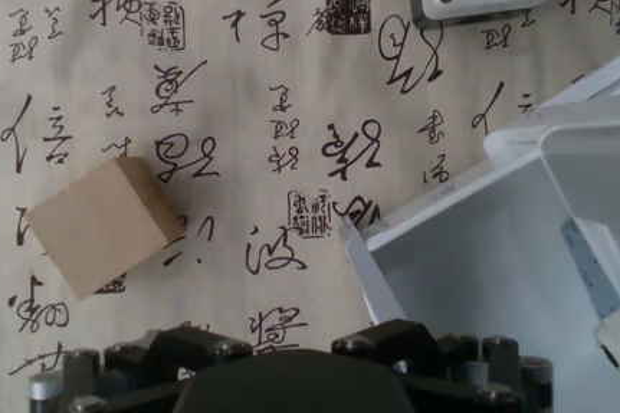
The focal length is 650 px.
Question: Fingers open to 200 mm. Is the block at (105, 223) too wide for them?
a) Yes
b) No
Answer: b

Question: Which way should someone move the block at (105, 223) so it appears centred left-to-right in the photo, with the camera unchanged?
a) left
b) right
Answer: b

